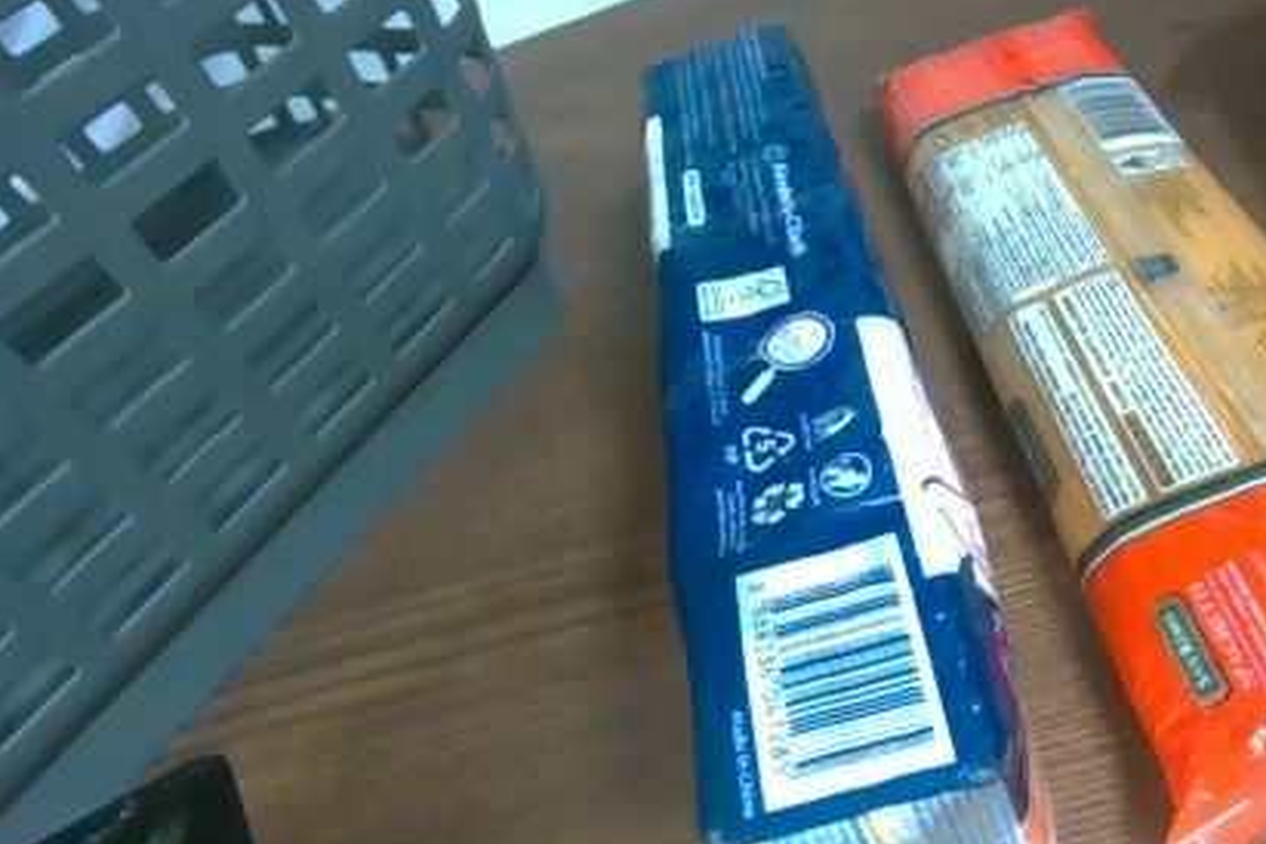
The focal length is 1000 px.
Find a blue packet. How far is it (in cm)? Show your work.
Position in the image: (817, 537)
Endpoints: (668, 538), (955, 468)
Size in the image = √((955 - 668)² + (538 - 468)²) = 295 px
Real size ≈ 5.8 cm
Distance = focal length · real size / size in the image = 1000 · 5.8 / 295 = 19.7 cm
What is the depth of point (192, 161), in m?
0.24
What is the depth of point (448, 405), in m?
0.34
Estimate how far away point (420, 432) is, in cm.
33.4
